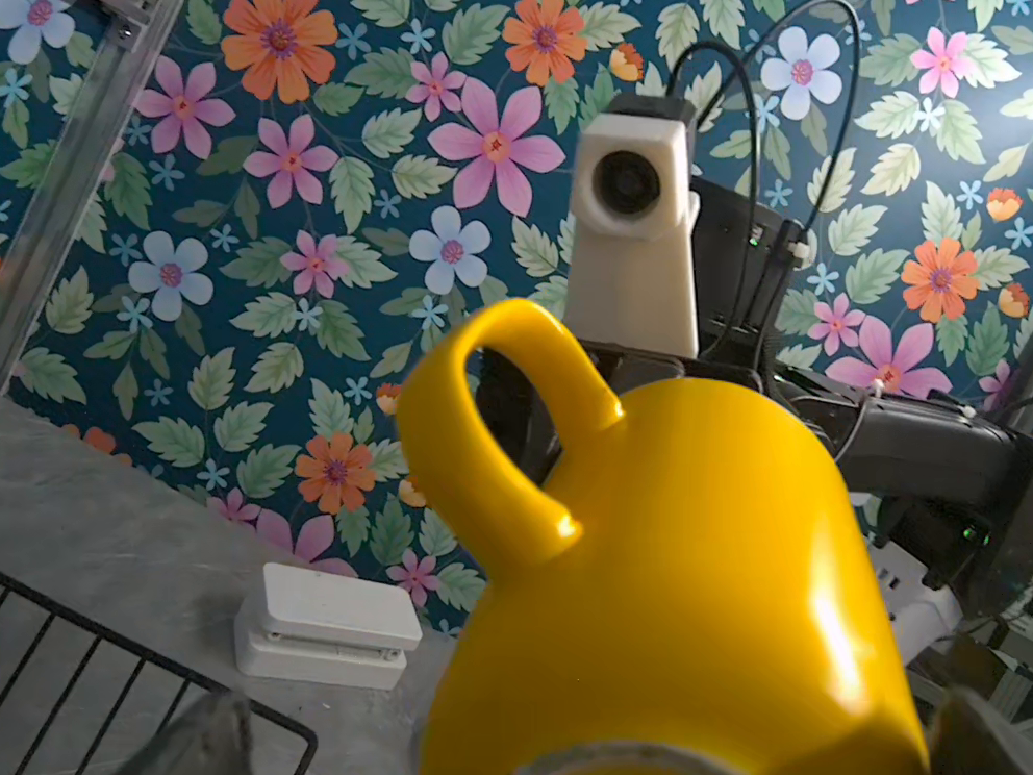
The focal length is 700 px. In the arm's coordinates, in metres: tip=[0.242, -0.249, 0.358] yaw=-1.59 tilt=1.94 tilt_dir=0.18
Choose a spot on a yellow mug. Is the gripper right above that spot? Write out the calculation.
Yellow mug: at (672, 765)
Going straight down, the gripper lands at: (587, 737)
Error right in the picture ≈ 0.009 m
Error up in the picture ≈ -0.006 m
Picture right, in the arm's axes = (cos(yaw), sin(yaw)) = (cos(-1.59), sin(-1.59)) = (-0.019, -1.000)
Picture up, in the arm's axes = (-sin(yaw), cos(yaw)) = (1.000, -0.019)
Move = error right × picture right + error up × picture up = 0.009 × (-0.019, -1.000) + (-0.006) × (1.000, -0.019) = (-0.006, -0.009) m
Goal = tip + move = (0.242, -0.249) + (-0.006, -0.009) = (0.236, -0.258) m
Distance to move = √((-0.006)² + (-0.009)²) = 0.011 m
Lined up (within 0.02 m)? 0.011 < 0.02, so yes
